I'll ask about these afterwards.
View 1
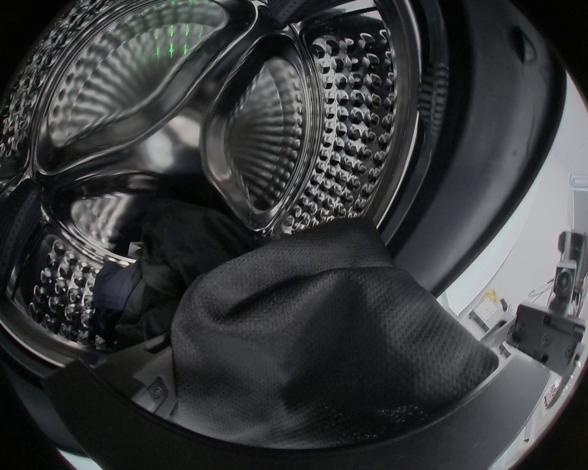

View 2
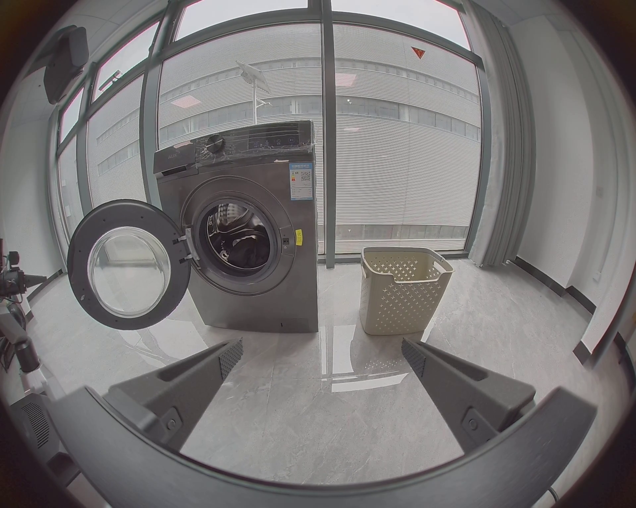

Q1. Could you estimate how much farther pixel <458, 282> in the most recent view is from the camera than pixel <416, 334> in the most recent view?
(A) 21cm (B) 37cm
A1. B

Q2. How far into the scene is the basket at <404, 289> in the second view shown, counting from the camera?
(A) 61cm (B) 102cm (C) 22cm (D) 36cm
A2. A

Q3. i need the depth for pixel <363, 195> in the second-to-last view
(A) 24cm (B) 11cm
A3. A

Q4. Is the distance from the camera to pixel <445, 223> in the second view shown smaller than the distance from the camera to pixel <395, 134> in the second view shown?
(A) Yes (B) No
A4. B

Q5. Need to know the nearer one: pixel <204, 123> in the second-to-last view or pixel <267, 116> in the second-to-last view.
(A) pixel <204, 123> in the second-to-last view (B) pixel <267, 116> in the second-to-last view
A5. A

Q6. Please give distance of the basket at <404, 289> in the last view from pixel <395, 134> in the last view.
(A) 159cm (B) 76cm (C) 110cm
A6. C

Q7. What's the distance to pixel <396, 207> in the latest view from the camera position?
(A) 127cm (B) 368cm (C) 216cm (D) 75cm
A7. A

